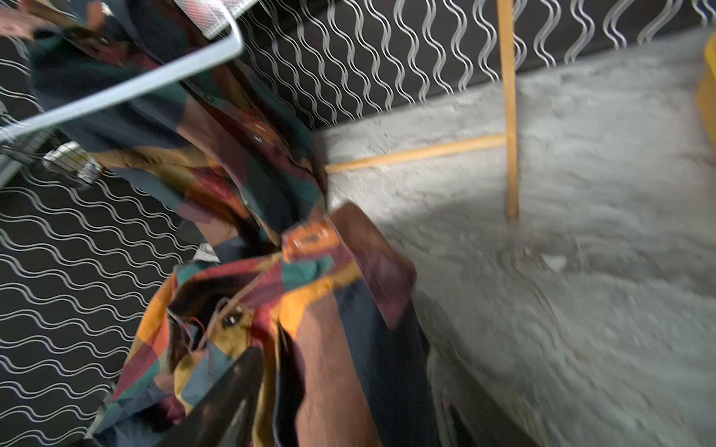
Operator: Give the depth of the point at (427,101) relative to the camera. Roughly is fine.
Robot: 53 cm
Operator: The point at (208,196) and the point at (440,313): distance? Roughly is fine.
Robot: 38 cm
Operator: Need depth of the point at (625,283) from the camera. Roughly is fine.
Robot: 25 cm
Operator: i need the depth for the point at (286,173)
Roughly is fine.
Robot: 47 cm
